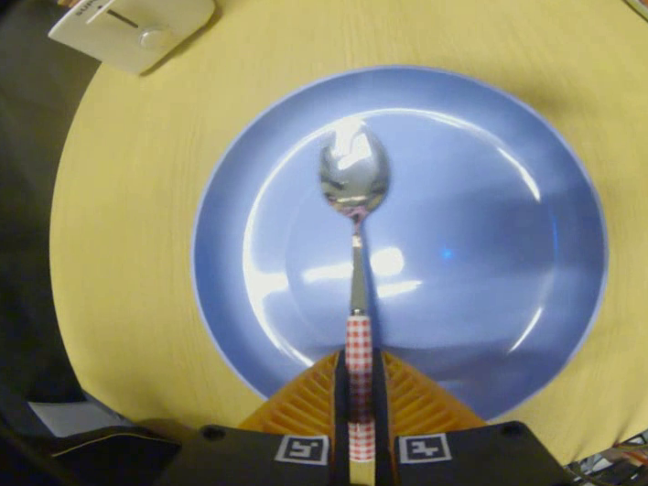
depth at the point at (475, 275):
13 centimeters
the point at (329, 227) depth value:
16 centimeters
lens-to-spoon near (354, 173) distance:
15 centimeters
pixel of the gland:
not in frame
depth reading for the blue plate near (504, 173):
13 centimeters
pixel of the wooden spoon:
no wooden spoon in view
